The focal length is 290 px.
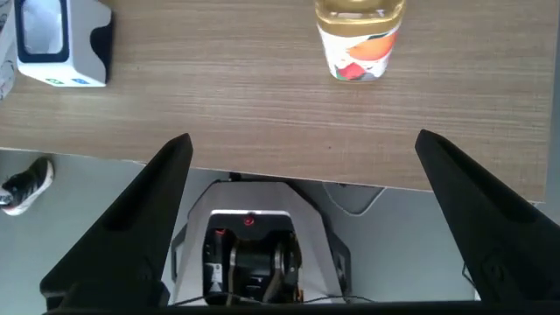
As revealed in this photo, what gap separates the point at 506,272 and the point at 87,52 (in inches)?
18.16

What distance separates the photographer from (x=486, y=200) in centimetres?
7.9

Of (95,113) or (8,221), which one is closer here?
(95,113)

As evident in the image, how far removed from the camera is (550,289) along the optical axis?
2.39 inches

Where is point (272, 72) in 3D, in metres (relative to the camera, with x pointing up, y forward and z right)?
(0.103, 0.347, -0.008)

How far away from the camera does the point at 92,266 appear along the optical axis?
65 mm

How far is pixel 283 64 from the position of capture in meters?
0.344

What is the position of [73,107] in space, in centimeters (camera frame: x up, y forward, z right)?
(7.3, 42.0, -30.8)

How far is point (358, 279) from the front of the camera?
3.328ft

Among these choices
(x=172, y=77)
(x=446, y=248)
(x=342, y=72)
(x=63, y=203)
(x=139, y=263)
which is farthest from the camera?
(x=63, y=203)

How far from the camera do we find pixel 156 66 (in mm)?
387

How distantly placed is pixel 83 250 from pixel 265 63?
31.5 cm

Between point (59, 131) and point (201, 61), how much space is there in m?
0.252

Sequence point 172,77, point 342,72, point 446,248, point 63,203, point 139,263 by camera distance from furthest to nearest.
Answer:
1. point 63,203
2. point 446,248
3. point 172,77
4. point 342,72
5. point 139,263

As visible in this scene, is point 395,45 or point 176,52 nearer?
point 395,45

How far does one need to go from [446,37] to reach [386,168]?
0.156 meters

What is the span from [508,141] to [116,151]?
0.476 m

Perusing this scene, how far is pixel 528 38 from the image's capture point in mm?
289

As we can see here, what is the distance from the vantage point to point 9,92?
454mm

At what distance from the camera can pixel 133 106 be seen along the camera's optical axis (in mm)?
393

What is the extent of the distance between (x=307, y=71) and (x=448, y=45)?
15.4 cm

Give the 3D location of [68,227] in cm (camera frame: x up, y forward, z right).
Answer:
(-34.3, 134.0, -100.6)
